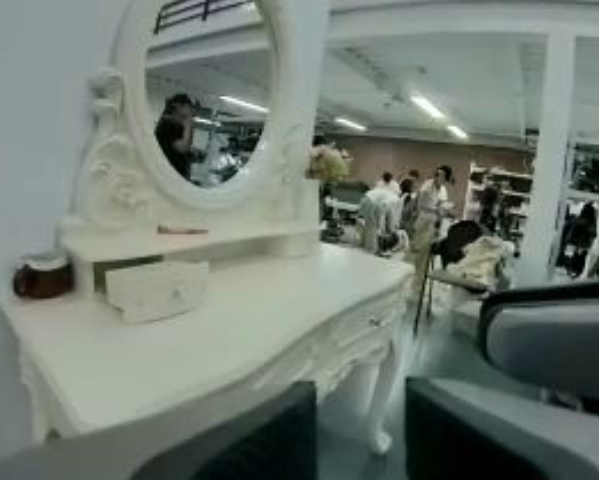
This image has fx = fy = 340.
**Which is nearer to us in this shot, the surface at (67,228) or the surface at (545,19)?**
Pretty sure it's the surface at (67,228).

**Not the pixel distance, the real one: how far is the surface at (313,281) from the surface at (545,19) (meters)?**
It's about 2.78m.

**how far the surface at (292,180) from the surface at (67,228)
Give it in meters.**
My estimate is 0.70m.

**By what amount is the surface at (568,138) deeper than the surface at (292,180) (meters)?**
0.90m.

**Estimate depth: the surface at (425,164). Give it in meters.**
4.99m from the camera.

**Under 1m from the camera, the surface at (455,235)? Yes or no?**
No.

